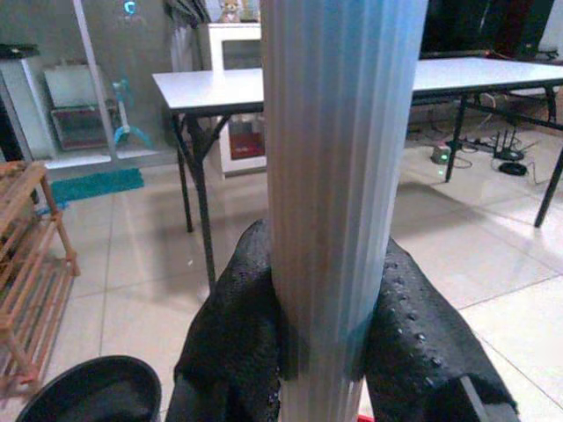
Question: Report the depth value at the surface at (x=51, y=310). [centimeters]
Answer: Depth: 117 cm.

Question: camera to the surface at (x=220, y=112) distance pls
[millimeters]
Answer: Around 908 mm.

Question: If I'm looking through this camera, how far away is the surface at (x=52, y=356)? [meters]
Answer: Around 1.02 m.

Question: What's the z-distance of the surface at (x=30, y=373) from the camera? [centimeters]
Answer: It's about 87 cm away.

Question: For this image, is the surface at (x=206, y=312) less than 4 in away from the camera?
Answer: Yes

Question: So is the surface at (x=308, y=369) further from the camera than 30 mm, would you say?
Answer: Yes

